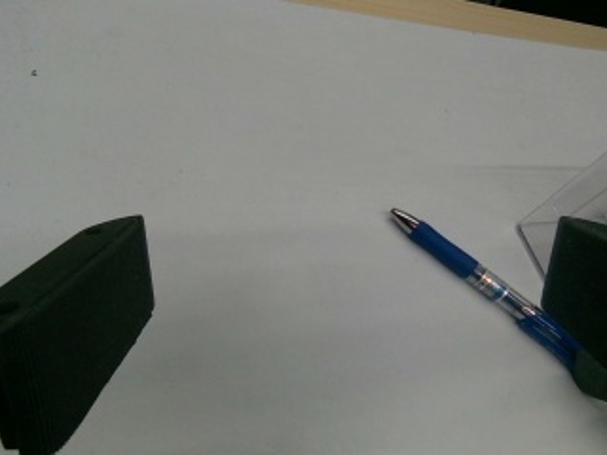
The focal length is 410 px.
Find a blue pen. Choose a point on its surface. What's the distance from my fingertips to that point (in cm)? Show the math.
Where the fingertips would meet: pixel (355, 255), depth ≈ 11.4 cm
Blue pen: pixel (537, 325), depth ≈ 21.8 cm
Forward = object depth − fingertip depth = 21.8 − 11.4 = 10.4 cm
Right of the fingertips ≈ 10.6 cm
Down from the fingertips ≈ 4.4 cm
Total distance = √(forward² + right² + down²) = √(10.4² + 10.6² + 4.4²) = 15.5 cm
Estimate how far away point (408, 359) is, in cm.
19.3
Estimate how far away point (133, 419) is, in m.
0.149
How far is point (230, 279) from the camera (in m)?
0.189
